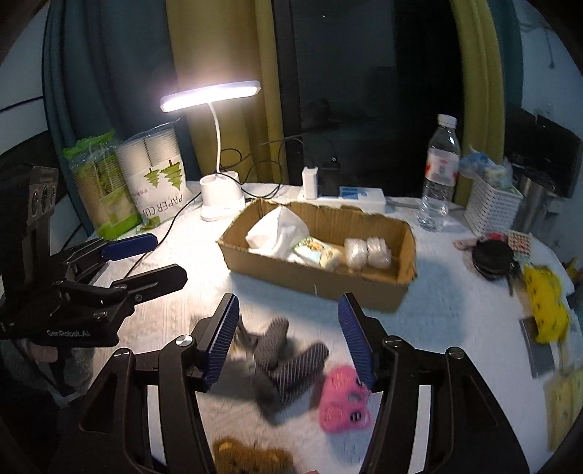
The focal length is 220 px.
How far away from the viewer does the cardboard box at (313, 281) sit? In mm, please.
270 millimeters
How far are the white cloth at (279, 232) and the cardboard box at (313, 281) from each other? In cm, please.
9.2 centimeters
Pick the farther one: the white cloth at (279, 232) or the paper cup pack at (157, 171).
the paper cup pack
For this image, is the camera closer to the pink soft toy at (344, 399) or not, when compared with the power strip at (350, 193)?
yes
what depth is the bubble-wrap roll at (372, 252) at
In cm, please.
30.1 centimeters
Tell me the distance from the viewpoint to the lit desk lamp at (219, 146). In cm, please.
44.3 centimeters
